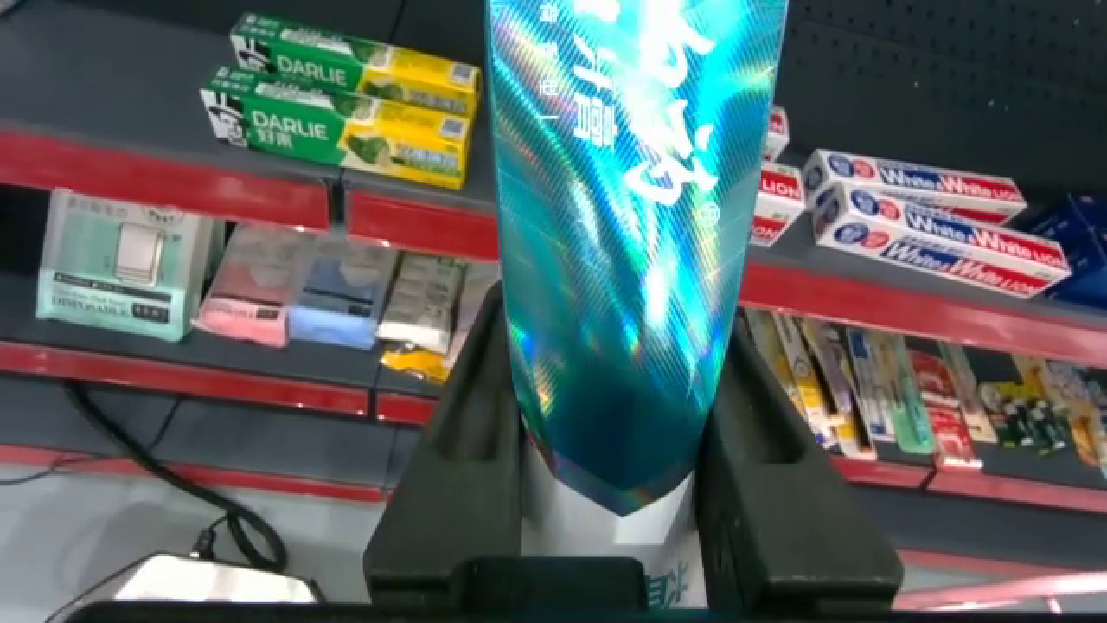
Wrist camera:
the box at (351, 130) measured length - 19.0 cm
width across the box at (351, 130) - 5.3 cm
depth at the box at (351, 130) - 41.7 cm
